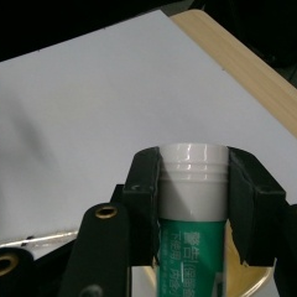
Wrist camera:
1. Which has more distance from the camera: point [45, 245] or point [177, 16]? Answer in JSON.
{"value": "point [177, 16]"}
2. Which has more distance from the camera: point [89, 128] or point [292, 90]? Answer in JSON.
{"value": "point [292, 90]"}
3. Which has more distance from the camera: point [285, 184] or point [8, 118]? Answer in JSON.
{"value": "point [8, 118]"}
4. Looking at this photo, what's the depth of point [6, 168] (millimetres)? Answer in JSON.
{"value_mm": 356}
